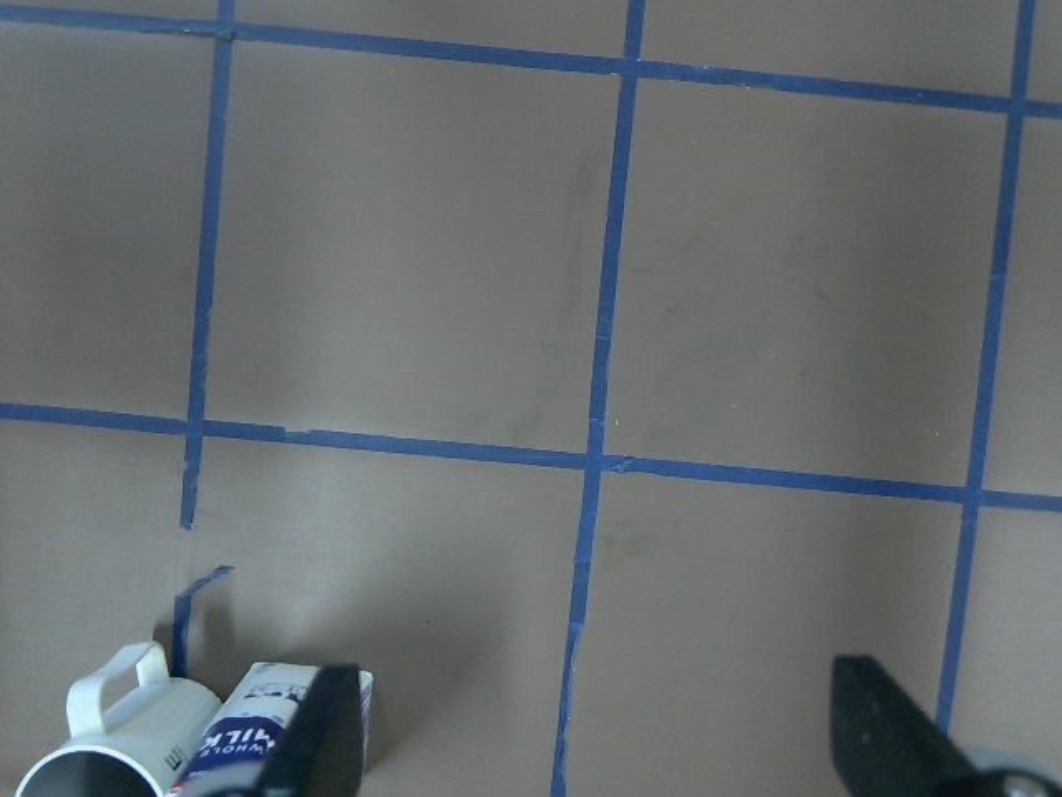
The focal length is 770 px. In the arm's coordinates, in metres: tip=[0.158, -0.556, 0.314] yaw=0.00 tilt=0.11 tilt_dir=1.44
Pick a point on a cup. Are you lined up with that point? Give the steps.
Cup: pixel (130, 748)
Spot straight below the gripper: (549, 493)
Error right in the picture ≈ -0.221 m
Error up in the picture ≈ -0.116 m
Picture right, in the arm's axes = (cos(yaw), sin(yaw)) = (cos(0.00), sin(0.00)) = (1.000, 0.000)
Picture up, in the arm's axes = (-sin(yaw), cos(yaw)) = (0.000, 1.000)
Move = error right × picture right + error up × picture up = -0.221 × (1.000, 0.000) + (-0.116) × (0.000, 1.000) = (-0.221, -0.116) m
Target = tip + move = (0.158, -0.556) + (-0.221, -0.116) = (-0.063, -0.672) m
Length of the move = √((-0.221)² + (-0.116)²) = 0.250 m
Lined up (within 0.02 m)? 0.250 ≥ 0.02, so no
